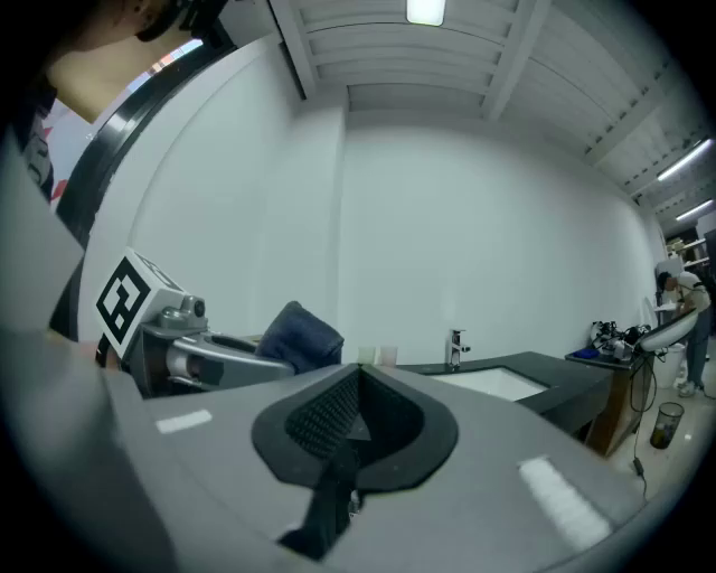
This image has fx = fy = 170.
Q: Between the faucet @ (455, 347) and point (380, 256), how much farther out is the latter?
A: 19.1 centimetres farther.
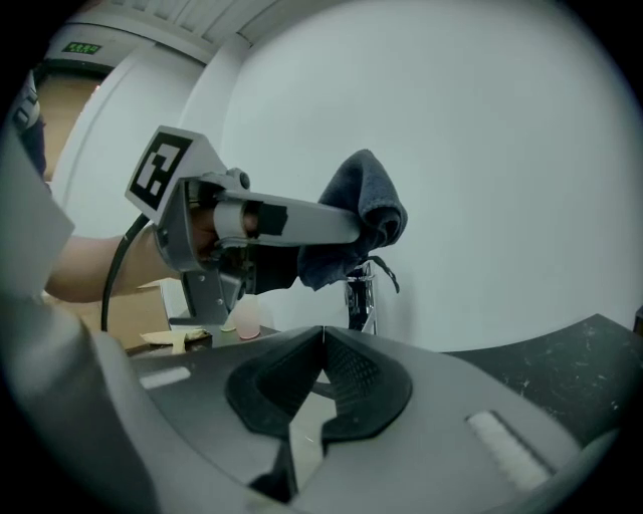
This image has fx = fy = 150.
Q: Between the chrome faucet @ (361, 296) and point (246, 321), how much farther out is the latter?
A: 14.9 centimetres farther.
